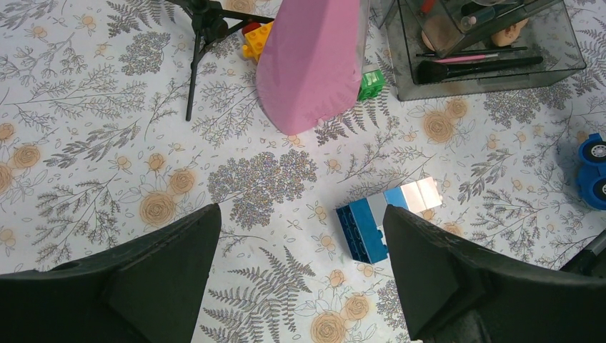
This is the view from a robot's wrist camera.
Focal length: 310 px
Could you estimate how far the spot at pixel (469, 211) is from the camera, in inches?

~15.3 in

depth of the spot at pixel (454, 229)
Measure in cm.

~38.2 cm

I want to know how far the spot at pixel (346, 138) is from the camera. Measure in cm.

~39.2 cm

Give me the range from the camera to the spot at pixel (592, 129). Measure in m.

~0.432 m

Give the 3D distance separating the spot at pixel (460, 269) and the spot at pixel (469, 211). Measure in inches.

~14.0 in

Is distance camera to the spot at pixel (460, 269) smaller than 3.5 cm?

No

